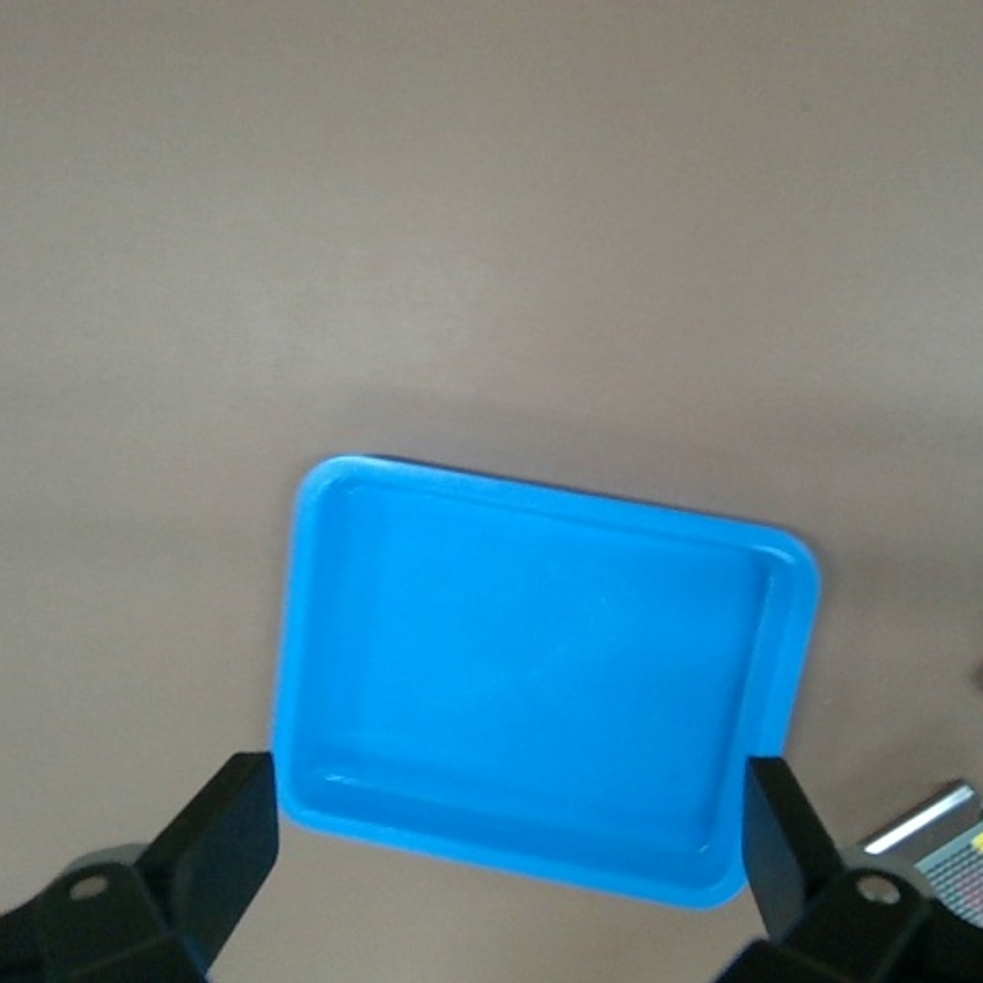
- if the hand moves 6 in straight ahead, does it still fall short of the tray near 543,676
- yep
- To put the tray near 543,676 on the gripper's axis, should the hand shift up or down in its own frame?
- down
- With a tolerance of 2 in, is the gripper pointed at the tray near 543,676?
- nope
